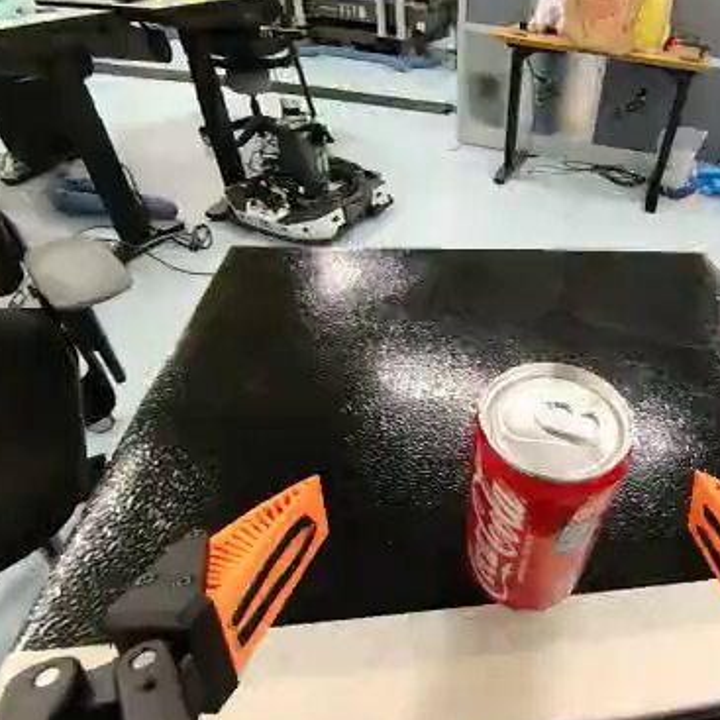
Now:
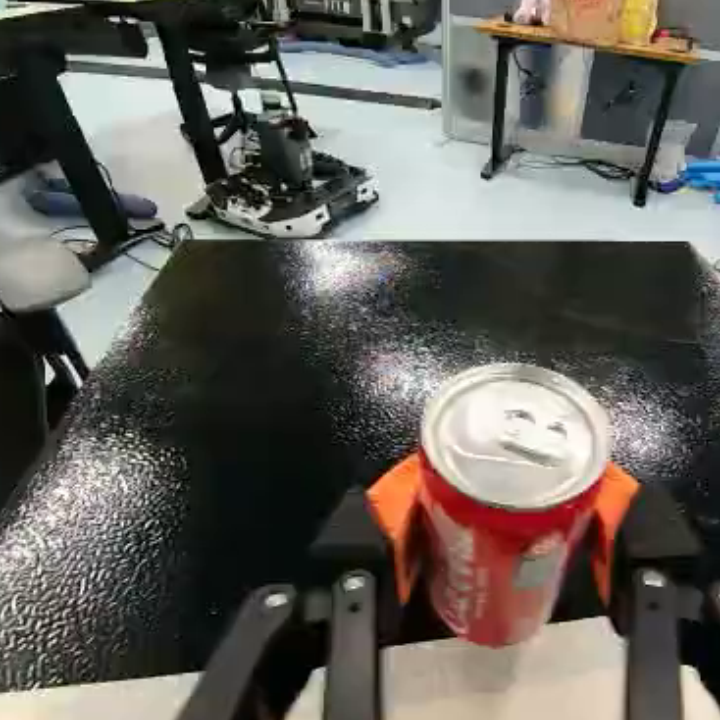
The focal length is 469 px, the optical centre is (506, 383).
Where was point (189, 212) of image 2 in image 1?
[209, 214]
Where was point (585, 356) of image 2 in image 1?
[606, 359]
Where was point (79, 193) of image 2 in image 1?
[103, 193]
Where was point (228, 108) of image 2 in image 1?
[247, 112]
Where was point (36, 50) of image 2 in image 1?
[64, 53]
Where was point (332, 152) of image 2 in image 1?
[348, 156]
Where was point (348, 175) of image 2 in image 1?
[363, 179]
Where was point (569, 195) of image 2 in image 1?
[581, 200]
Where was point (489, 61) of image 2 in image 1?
[503, 68]
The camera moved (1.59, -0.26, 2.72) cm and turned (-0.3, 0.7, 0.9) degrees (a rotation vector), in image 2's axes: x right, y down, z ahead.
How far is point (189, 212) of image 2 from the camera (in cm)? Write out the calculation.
In image 1: (209, 214)
Lens distortion: small
Corrected for the turn = (209, 214) rotated by (0.3, -0.7, -0.9) degrees = (198, 215)
Parallax in x = 198 - 189 = 9 px, too small to triangulate
Depth by eye ≈ 204.1 cm
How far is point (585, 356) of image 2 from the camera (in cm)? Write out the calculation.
In image 1: (606, 359)
Lens distortion: small
Corrected for the turn = (606, 359) rotated by (0.3, -0.7, -0.9) degrees = (600, 355)
Parallax in x = 600 - 585 = 15 px
Pixels from centre = 600 - 506 = 94 px
Depth = (focal length * move right - pixels from centre * move ahead) / parallax = (469 * 1.59 - 94 * 2.72) / 15 = (745.71 - 255.68) / 15 = 490.03 / 15 = 32.7 cm
